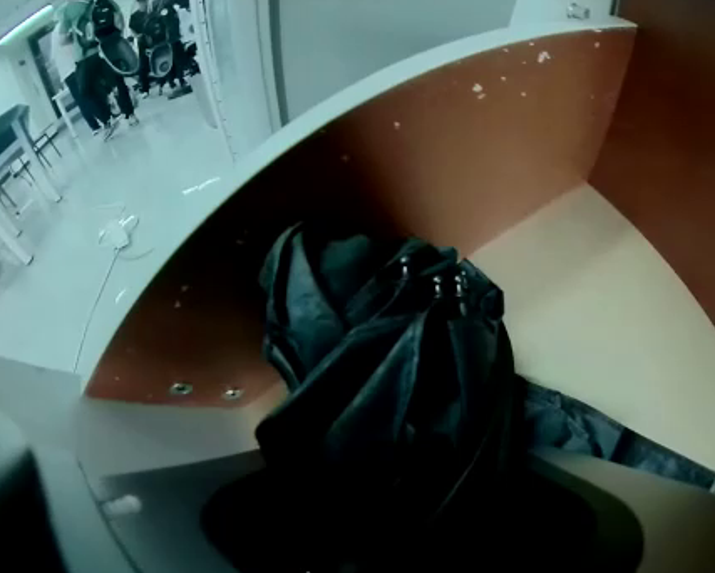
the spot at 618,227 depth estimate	0.11 metres
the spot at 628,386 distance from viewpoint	0.08 metres
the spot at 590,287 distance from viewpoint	0.11 metres
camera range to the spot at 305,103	0.36 metres
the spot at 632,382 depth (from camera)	0.08 metres
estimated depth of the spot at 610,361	0.09 metres
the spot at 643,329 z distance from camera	0.08 metres
